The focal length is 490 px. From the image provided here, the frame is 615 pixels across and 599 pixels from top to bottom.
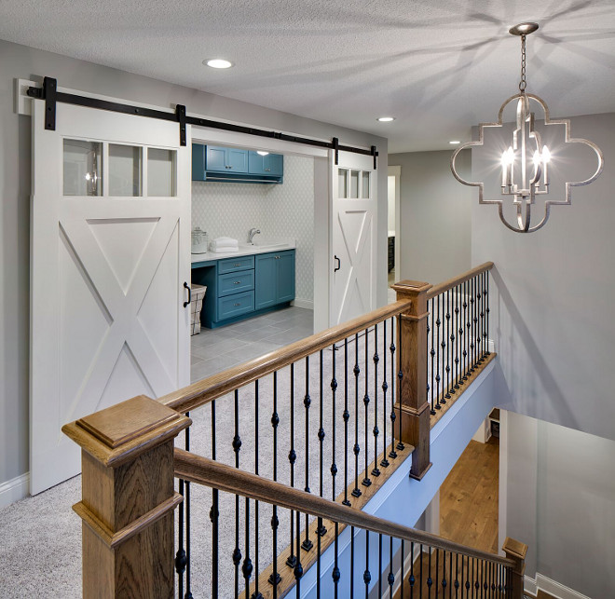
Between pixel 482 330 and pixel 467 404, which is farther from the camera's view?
pixel 482 330

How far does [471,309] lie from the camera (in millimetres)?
4480

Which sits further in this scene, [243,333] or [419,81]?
[243,333]

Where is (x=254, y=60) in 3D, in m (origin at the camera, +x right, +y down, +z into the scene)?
(-0.29, -1.30, 2.66)

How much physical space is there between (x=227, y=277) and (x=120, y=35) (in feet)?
12.6

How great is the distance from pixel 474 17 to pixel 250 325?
456 cm

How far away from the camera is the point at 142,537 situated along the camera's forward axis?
99cm

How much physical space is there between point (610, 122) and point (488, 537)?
4955mm

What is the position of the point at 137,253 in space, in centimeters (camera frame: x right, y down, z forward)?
(-102, -27, 294)

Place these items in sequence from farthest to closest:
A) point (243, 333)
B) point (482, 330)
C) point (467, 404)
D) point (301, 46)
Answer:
point (243, 333), point (482, 330), point (467, 404), point (301, 46)

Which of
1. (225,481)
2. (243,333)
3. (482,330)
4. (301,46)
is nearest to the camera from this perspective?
(225,481)

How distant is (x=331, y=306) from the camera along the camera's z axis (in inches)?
187

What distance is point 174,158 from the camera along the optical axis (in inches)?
123

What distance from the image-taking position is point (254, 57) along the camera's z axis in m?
2.61

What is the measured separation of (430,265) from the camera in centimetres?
715

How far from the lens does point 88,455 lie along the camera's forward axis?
961mm

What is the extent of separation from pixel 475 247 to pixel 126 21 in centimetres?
377

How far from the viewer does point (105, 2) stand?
1932 mm

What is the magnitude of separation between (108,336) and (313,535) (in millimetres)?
1581

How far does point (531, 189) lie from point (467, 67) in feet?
3.44

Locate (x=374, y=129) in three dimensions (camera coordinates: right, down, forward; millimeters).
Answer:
(675, -1717, 4973)

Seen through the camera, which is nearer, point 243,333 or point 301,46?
point 301,46

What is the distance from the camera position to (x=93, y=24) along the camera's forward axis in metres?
2.16
